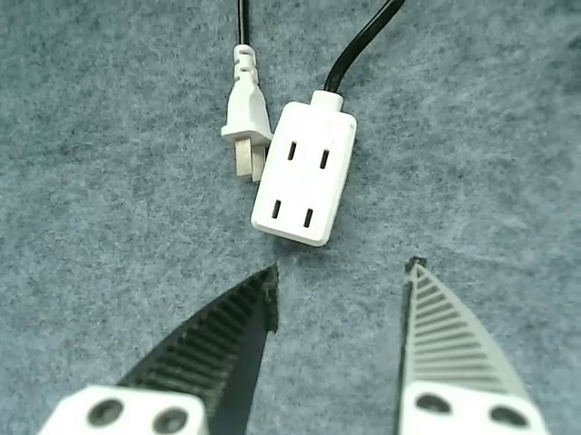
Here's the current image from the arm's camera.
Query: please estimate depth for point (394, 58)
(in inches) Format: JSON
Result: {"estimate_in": 6.2}
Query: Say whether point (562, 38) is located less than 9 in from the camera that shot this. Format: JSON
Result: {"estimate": true}
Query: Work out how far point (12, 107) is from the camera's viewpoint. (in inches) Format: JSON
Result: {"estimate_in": 7.5}
